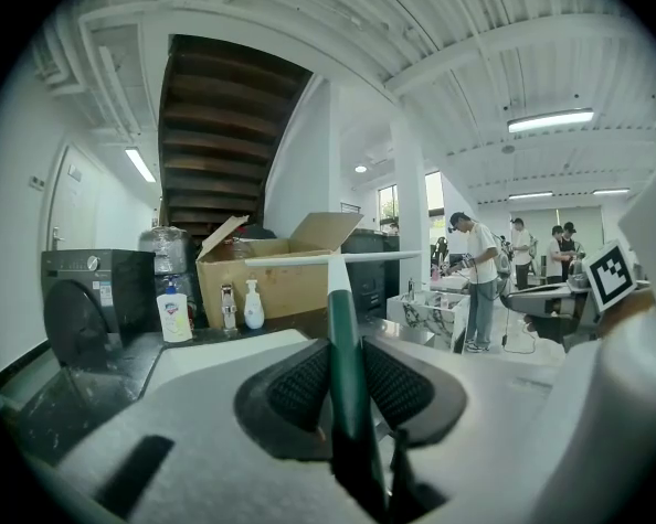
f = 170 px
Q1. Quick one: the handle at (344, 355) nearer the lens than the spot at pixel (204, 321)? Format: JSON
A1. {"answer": true}

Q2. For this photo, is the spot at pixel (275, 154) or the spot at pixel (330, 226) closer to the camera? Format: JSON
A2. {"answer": "spot at pixel (330, 226)"}

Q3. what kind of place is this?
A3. a white indoor workspace or lab

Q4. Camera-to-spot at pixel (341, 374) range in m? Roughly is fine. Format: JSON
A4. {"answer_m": 0.1}

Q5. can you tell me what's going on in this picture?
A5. a gripper holds a dark green stick-like object with a thin white bar across its top, in a bright white room with a sink, an open cardboard box, a staircase and several people standing in the background.

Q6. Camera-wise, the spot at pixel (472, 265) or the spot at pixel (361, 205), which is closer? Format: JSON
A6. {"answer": "spot at pixel (472, 265)"}

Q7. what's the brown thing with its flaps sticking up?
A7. it's an open cardboard box.

